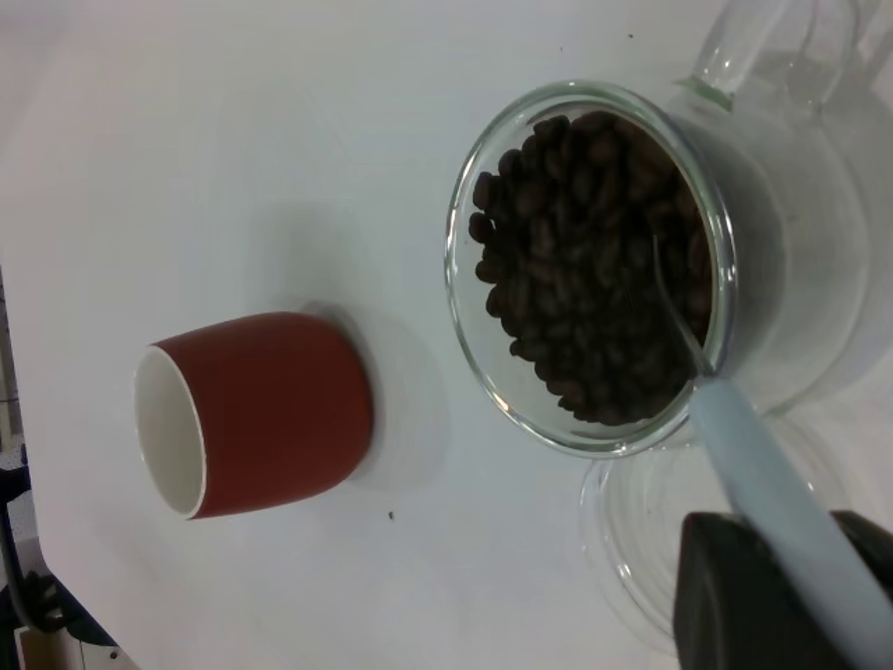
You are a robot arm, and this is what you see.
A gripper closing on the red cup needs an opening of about 11 centimeters.
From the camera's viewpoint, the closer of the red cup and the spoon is the spoon.
